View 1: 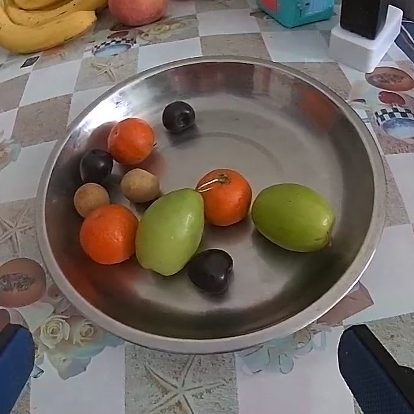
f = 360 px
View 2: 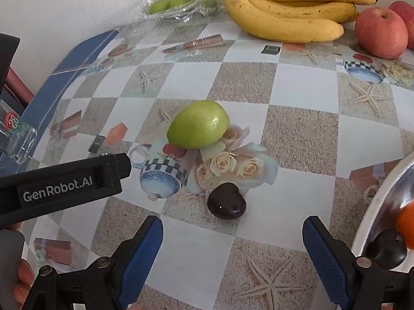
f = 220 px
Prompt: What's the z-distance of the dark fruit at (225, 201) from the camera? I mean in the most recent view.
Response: 14.8 cm

